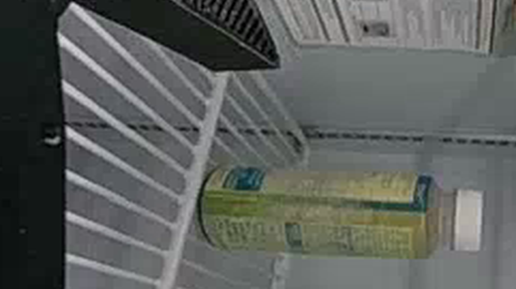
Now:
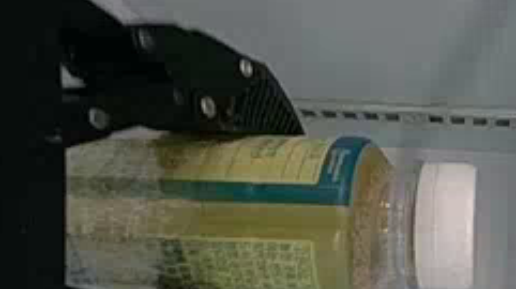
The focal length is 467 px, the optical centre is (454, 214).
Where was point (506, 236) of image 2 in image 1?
[493, 215]
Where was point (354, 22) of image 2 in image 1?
[402, 89]
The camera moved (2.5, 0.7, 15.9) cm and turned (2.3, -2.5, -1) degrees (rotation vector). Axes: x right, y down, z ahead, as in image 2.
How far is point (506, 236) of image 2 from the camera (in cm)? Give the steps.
Match in image 1: (493, 215)
Lens distortion: small
Corrected for the turn = (493, 215) rotated by (-2.3, 2.5, 1) degrees = (513, 235)
Shift in x = 513 - 506 = 7 px, too small to triangulate
Estimated depth ~ 30.4 cm
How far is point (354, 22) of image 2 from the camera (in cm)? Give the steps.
Match in image 1: (402, 89)
Lens distortion: small
Corrected for the turn = (402, 89) rotated by (-2.3, 2.5, 1) degrees = (425, 109)
Shift in y = 109 - 22 = 87 px
Pixels from centre = 109 - 214 = -105 px
Depth = (focal length * move down - pixels from centre * move ahead) / shift = (467 * 0.7 - (-105) * 15.9) / 87 = (326.9 - (-1669.5)) / 87 = 1996.4 / 87 = 22.9 cm
